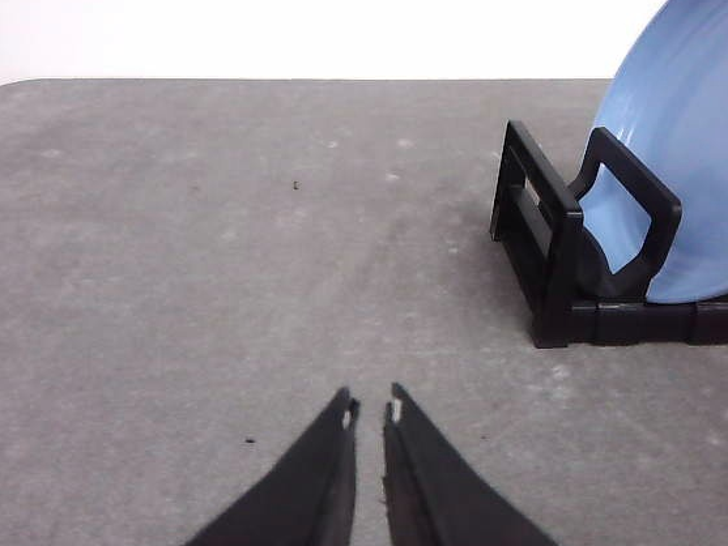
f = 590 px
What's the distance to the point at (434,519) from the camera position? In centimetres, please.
7.8 centimeters
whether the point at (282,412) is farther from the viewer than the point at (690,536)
Yep
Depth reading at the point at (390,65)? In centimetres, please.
69.5 centimeters
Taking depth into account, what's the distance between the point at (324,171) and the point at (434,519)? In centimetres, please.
42.7 centimeters
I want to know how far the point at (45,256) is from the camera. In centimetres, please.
37.7 centimeters
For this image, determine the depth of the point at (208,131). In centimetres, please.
56.0 centimeters
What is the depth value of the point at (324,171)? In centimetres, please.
48.7 centimeters
